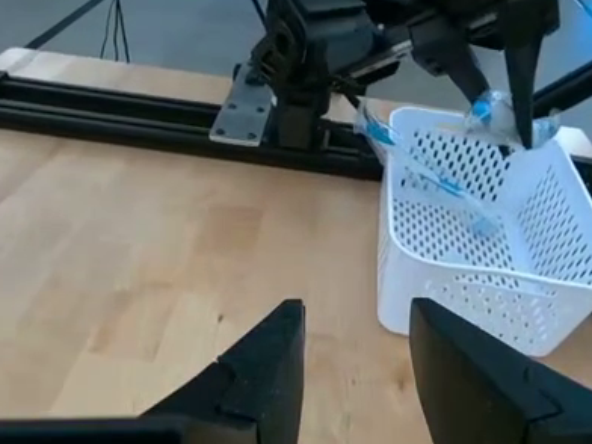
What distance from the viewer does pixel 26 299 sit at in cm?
33.9

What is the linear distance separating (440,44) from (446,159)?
174mm

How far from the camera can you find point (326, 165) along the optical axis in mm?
479

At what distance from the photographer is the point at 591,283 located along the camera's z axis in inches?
12.29

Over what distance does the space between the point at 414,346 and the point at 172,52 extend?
2712 millimetres

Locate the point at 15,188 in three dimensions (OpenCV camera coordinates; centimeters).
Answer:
(-24.2, -2.9, 42.7)

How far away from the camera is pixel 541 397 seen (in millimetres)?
62

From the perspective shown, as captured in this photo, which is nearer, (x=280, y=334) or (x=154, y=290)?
(x=280, y=334)

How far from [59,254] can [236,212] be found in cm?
14.3

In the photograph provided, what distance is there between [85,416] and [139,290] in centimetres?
9.6

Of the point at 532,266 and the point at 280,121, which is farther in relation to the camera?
the point at 280,121

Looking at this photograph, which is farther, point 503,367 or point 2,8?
point 2,8

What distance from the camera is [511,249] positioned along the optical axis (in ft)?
1.382

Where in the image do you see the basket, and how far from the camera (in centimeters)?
(547, 240), 38.3 centimeters

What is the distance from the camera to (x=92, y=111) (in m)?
0.511

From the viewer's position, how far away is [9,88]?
517mm

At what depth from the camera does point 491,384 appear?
66 mm

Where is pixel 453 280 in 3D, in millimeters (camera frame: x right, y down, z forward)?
(94, 35, 288)
